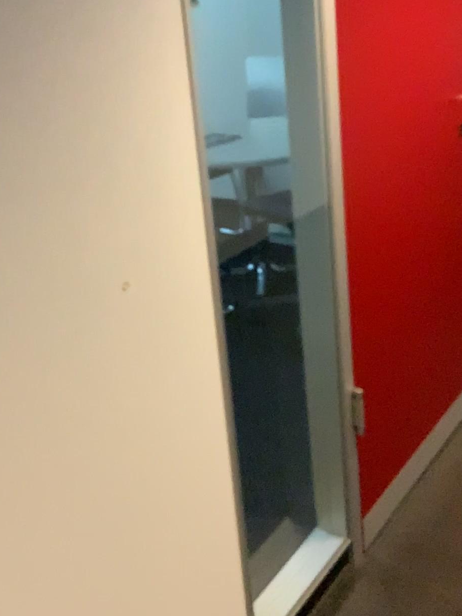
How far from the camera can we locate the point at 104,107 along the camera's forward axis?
3.89 feet

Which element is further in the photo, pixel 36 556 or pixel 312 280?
pixel 312 280

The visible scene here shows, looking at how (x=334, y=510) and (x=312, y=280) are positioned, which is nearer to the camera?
(x=312, y=280)

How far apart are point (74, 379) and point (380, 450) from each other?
129cm

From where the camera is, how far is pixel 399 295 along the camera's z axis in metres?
2.24

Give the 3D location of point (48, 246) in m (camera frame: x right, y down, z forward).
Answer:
(-0.26, -0.09, 1.14)

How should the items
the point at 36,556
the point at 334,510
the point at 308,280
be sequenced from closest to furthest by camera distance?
the point at 36,556 < the point at 308,280 < the point at 334,510

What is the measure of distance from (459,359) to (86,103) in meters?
1.98

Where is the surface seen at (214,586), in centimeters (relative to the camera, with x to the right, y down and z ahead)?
(-3, 54, 165)

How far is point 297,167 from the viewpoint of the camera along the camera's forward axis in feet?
5.85

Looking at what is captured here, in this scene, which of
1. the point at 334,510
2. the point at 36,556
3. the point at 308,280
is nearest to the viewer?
the point at 36,556

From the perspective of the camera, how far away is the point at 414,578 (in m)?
2.14

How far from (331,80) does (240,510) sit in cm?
128

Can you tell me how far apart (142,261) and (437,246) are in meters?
1.35

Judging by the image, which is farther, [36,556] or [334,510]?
[334,510]

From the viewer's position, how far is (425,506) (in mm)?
2395

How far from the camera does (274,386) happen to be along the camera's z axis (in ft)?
10.4

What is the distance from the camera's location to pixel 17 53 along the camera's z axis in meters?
1.03

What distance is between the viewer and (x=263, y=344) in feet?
11.4

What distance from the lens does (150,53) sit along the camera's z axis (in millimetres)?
1247

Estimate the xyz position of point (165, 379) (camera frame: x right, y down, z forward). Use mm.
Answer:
(-114, 121, 1419)

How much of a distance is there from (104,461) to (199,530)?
334 mm

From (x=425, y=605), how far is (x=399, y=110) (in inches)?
48.0
